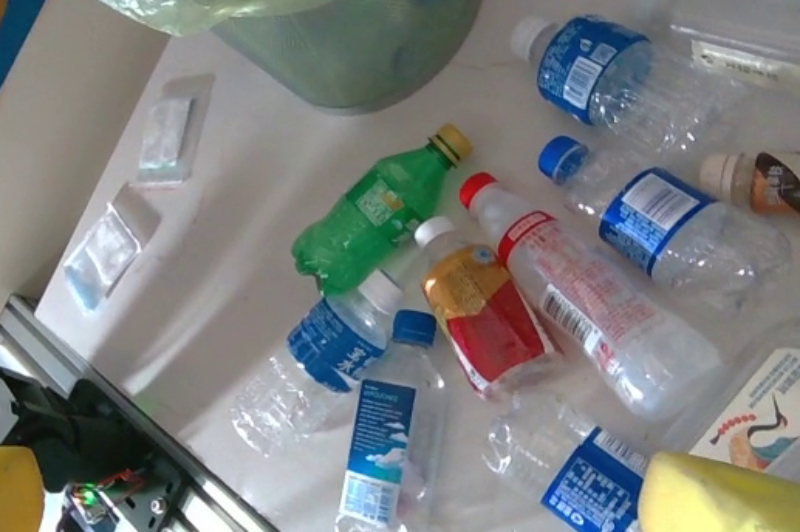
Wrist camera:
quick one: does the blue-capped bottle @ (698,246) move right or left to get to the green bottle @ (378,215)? left
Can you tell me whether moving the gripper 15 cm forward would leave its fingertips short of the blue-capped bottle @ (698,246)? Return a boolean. true
